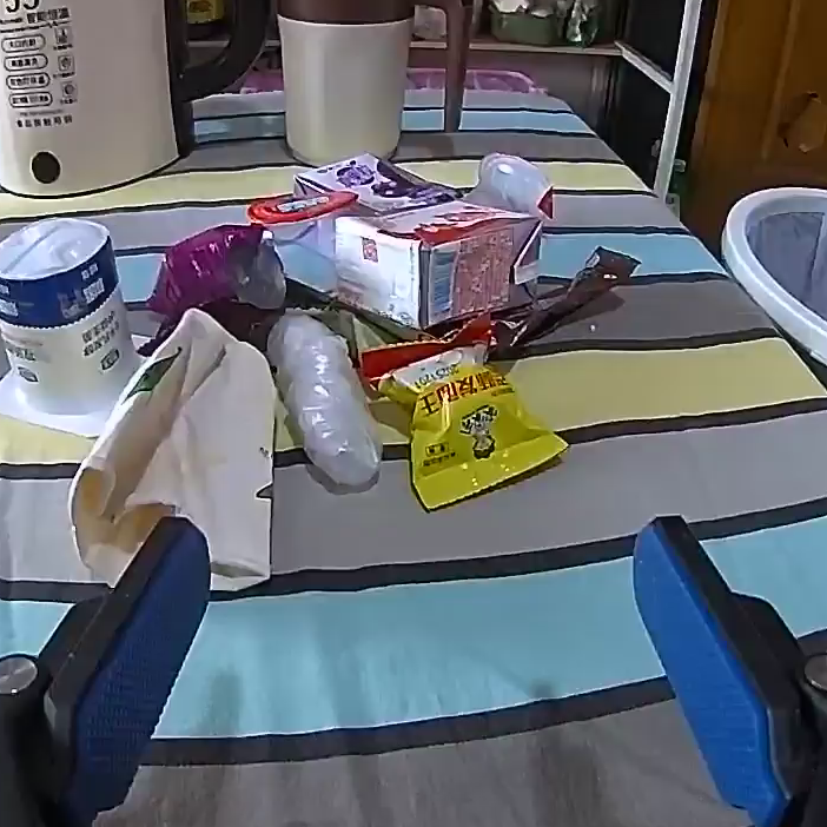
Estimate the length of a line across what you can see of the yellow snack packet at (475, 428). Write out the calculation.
Real size ≈ 4.7 cm
Opposite edges: (446, 351), (496, 484)
Apparent size = √((496 − 446)² + (484 − 351)²) = 142 px
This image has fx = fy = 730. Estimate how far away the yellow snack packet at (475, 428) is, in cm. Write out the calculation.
Depth = focal length × real size / apparent size = 730 × 4.7 / 142 = 24.2 cm
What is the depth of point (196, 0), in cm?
116.7
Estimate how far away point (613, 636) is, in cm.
18.7
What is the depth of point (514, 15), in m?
1.245
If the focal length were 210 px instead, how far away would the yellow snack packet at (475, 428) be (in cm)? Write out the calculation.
Depth = focal length × real size / apparent size = 210 × 4.7 / 142 = 7.0 cm
